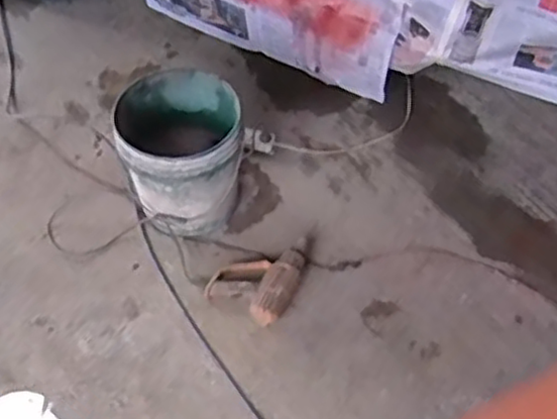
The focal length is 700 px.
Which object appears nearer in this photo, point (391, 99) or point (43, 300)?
point (43, 300)

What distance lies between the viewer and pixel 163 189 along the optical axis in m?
1.687

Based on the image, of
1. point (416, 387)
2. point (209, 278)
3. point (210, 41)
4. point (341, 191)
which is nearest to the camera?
point (416, 387)

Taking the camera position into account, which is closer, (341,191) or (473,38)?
(473,38)

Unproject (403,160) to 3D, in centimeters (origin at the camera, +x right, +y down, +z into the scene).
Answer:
(37.3, -14.7, 208.0)

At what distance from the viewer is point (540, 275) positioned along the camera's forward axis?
1.824 m

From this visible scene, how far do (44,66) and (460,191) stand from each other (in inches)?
58.29

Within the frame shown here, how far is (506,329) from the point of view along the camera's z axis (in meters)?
1.735

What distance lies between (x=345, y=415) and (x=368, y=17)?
39.45 inches

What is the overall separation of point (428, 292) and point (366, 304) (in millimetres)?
165

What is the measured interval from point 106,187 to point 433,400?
1.050 meters

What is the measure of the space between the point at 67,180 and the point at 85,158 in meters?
0.090

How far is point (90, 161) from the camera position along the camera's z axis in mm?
2025

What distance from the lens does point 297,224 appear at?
190.3cm

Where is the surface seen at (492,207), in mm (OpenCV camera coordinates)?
(611, -5, 1973)

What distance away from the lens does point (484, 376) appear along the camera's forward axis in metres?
1.650

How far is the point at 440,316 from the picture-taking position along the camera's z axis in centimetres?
173.8

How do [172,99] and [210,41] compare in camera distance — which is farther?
[210,41]

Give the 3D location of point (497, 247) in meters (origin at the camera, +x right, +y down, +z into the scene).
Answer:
(0.590, 0.104, 1.861)

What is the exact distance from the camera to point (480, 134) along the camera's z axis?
2.135 m

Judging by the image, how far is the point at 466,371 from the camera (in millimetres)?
1646

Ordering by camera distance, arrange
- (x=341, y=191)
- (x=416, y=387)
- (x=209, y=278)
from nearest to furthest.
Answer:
(x=416, y=387) → (x=209, y=278) → (x=341, y=191)

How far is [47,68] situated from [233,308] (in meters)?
1.248
